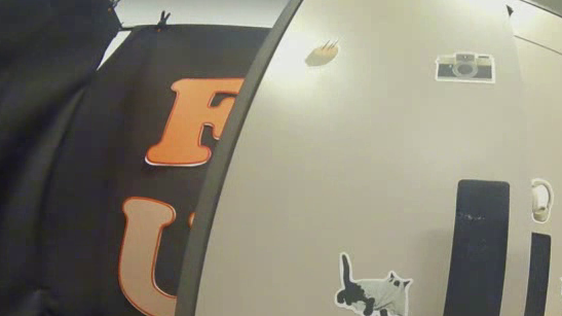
range the cat sticker at pixel [372, 289] to the point at [372, 206] = 7.1 centimeters
spatial distance the point at [399, 151] to the point at [335, 277] = 12.1 centimeters
distance from camera to the cat sticker at pixel [372, 289] = 20.9 centimeters
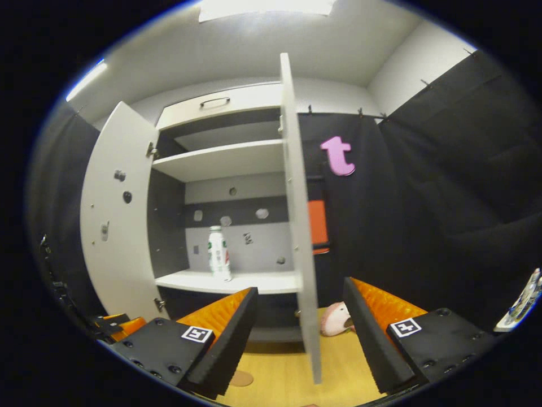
range the point at [161, 311] to the bottle at pixel [218, 253] = 34.5 centimeters
spatial distance the point at [299, 166] to the point at [387, 318] = 19.2 centimeters
distance from camera to the point at [151, 250] = 51.7 centimeters
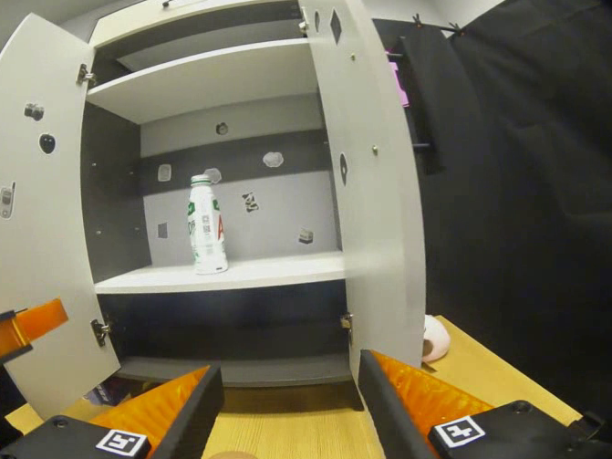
range the point at [293, 458] to the point at [287, 116] = 85.9 centimeters
spatial distance the point at [241, 317] to the point at [94, 359] = 41.4 centimeters
distance from camera to the point at [287, 116] = 70.6 centimeters
